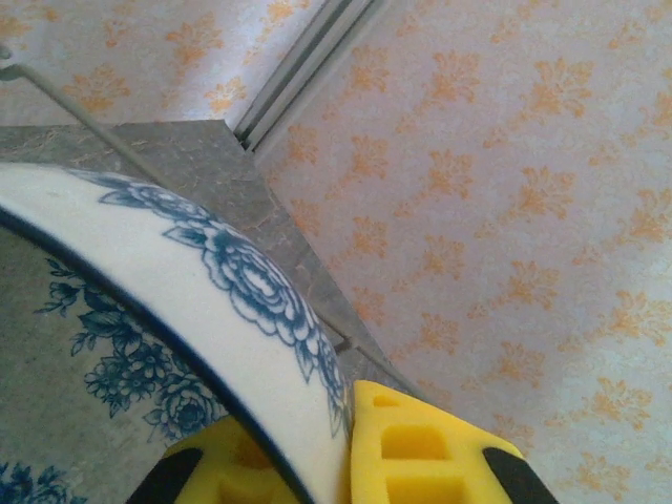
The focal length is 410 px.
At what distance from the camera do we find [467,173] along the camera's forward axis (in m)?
0.420

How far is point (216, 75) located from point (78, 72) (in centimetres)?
13.4

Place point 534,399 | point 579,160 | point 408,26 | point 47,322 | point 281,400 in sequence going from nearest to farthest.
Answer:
point 281,400
point 47,322
point 579,160
point 408,26
point 534,399

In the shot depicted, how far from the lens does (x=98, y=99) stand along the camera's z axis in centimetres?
34.5

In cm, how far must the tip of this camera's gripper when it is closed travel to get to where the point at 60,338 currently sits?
7.8

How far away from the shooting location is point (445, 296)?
470mm

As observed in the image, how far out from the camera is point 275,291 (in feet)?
0.223

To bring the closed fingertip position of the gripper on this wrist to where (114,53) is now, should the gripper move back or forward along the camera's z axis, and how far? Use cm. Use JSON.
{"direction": "forward", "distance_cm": 22.4}

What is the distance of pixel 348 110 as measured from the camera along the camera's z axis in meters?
0.469

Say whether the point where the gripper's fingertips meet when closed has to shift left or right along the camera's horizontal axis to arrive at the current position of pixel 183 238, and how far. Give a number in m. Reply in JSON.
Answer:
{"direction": "left", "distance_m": 0.023}

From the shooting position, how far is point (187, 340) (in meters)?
0.048

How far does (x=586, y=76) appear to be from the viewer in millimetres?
346

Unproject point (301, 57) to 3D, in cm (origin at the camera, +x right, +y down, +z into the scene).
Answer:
(-4.2, -20.9, 44.7)

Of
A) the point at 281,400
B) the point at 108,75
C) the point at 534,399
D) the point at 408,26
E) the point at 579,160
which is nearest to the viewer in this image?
the point at 281,400

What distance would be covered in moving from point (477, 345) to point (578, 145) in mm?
235

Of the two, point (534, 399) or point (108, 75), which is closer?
point (108, 75)

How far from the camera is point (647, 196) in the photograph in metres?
0.347

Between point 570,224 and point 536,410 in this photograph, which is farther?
point 536,410

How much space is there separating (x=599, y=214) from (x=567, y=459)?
0.900ft

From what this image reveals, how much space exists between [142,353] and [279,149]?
44.8 centimetres

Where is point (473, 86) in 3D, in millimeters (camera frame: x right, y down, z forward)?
(128, -156, 394)

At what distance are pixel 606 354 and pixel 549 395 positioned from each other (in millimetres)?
76

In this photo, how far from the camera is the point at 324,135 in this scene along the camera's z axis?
0.494 meters

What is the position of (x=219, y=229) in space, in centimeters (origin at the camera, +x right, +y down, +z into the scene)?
(-2.0, -0.3, 6.9)

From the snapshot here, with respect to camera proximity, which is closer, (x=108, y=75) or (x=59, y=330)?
(x=59, y=330)

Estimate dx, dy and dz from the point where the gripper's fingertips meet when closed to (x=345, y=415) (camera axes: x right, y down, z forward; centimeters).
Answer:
(0.1, -0.7, -2.5)

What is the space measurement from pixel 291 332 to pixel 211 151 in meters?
0.421
